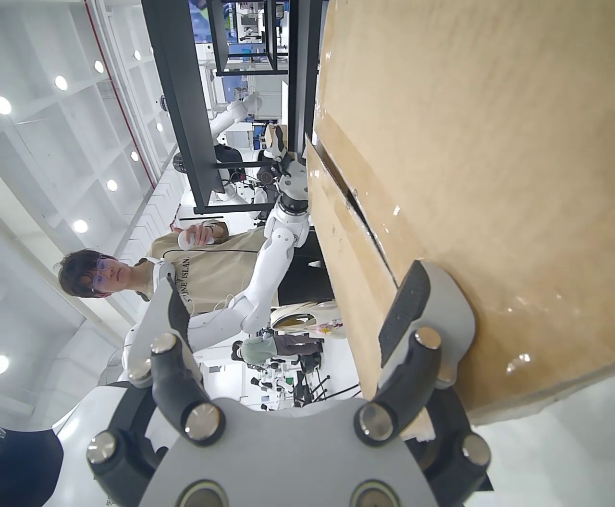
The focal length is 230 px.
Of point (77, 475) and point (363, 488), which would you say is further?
point (77, 475)

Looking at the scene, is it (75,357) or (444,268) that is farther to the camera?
(75,357)

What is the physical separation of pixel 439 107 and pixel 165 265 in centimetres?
98.2

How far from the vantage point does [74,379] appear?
339.1 cm

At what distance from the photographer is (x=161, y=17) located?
1.491ft

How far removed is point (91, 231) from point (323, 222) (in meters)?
5.340

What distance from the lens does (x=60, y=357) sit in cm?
345.9

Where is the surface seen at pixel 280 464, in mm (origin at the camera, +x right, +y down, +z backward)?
(-4, 45, -49)

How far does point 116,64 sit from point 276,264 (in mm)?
5868

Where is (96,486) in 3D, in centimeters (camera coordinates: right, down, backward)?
(-27.8, 31.7, -28.1)

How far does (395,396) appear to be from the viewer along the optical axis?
0.061 m

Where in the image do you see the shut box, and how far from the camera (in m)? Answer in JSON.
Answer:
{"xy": [456, 144], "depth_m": 0.075}

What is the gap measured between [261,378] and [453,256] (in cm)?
359.7

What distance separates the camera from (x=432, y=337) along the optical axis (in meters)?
0.071

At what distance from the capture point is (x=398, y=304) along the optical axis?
90mm

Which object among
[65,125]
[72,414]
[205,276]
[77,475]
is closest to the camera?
[77,475]

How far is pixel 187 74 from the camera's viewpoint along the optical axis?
608mm

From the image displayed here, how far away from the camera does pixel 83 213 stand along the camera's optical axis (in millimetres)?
3862
